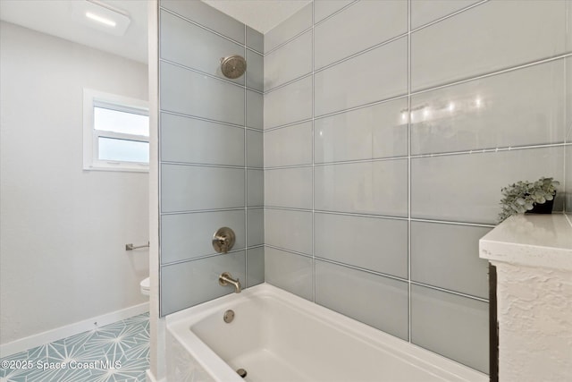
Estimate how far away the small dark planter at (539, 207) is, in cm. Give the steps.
Edges: (527, 212), (554, 201)
Real size ≈ 8.3 cm
Size in the image = sqrt((554 - 527)^2 + (212 - 201)^2) = 29 px
Focal length ≈ 240 px
Depth = focal length * real size / size in the image = 240 * 8.3 / 29 = 68.7 cm
